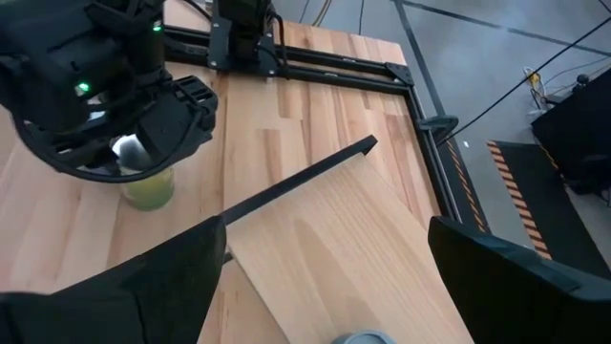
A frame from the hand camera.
need to line up on the plank at 334,229, how much each way
Options: 22 mm to the left; 114 mm down | 22 mm to the left; 114 mm up | 22 mm to the right; 114 mm up | 22 mm to the right; 114 mm down
22 mm to the right; 114 mm down
The plank at 334,229: still ahead of the fingertips after they advance 80 mm in the direction they face?
Options: Yes | No
Yes
